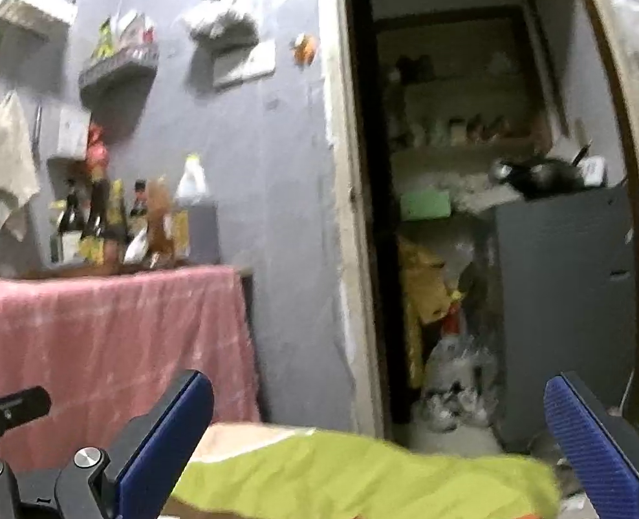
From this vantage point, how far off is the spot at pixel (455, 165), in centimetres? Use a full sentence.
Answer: Looking through the camera, the spot at pixel (455, 165) is about 195.2 cm away.
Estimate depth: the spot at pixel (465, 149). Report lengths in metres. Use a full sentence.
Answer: The distance from the camera to the spot at pixel (465, 149) is 1.935 m.
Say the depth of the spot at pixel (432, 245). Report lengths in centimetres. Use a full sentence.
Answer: Along the camera's viewing axis, the spot at pixel (432, 245) is 190.9 cm out.
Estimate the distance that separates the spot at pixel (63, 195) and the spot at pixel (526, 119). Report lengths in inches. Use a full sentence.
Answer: The spot at pixel (526, 119) lies at a distance from the spot at pixel (63, 195) of about 81.9 in.
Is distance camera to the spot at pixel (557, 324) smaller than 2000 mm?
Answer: yep
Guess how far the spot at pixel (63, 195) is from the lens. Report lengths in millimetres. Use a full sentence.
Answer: The spot at pixel (63, 195) lies at roughly 930 mm from the camera.
